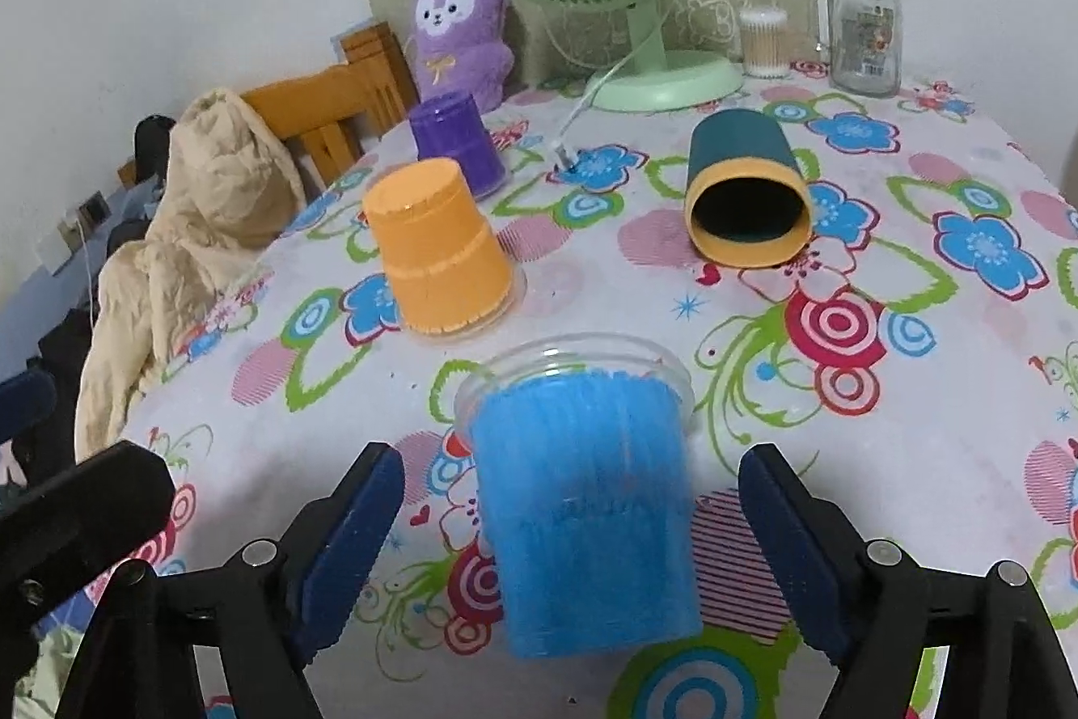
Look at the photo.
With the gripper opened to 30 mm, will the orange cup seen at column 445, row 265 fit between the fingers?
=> No.
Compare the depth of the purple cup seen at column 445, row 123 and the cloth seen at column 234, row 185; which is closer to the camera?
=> Going with the purple cup.
